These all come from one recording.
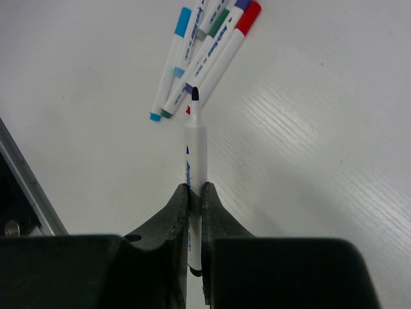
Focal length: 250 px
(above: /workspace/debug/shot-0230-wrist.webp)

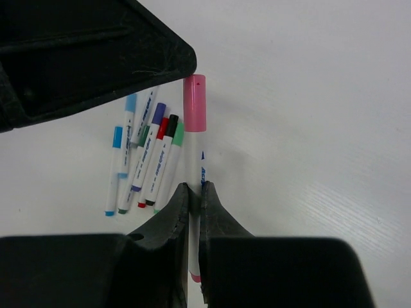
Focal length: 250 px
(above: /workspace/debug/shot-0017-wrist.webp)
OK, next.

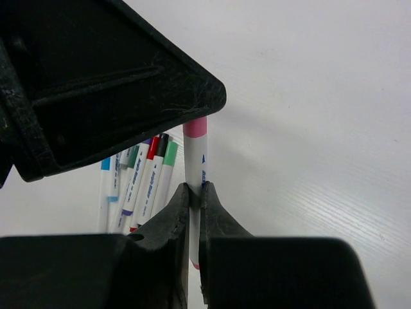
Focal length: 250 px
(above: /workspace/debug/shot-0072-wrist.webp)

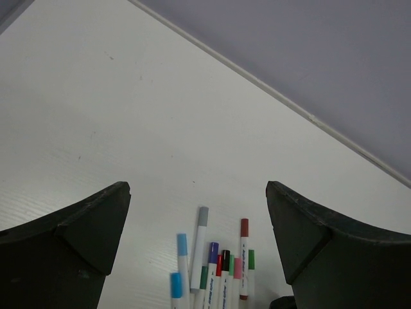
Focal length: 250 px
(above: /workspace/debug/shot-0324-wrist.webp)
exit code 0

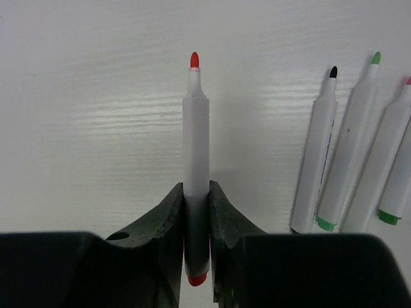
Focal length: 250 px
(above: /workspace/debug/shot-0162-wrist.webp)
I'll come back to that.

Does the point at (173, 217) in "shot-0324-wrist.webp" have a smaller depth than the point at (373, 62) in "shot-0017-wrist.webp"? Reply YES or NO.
NO
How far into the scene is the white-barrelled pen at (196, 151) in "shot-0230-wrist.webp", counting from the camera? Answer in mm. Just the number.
133
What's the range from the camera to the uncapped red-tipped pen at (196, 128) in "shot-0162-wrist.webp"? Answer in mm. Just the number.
115
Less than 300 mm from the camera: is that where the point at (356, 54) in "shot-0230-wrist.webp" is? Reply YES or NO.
YES
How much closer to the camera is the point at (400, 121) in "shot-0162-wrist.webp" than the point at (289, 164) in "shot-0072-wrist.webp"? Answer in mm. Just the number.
139
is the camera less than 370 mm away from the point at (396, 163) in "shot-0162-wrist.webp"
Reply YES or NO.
YES
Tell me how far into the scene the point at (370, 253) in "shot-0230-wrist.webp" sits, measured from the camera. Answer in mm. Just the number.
192
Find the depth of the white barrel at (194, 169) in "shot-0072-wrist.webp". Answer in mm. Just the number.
137
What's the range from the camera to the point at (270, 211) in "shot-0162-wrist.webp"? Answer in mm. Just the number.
175
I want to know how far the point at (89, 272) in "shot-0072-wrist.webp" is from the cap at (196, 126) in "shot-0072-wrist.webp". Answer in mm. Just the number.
103
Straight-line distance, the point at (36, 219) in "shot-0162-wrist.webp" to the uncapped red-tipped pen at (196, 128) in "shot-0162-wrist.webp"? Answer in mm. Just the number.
166
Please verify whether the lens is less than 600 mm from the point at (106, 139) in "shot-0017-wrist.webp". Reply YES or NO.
YES
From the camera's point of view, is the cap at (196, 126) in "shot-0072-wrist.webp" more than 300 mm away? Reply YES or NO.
NO
